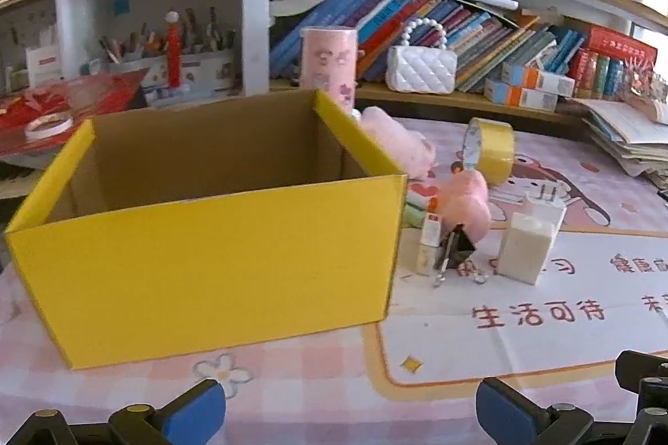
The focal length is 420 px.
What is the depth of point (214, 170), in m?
0.416
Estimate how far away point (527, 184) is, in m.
0.538
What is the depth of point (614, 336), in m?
0.318
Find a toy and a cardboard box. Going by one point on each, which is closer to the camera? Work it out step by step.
Toy: pixel (409, 150), depth ≈ 47.0 cm
Cardboard box: pixel (236, 221), depth ≈ 23.2 cm
Comparison: 23.2 < 47.0
Answer: cardboard box
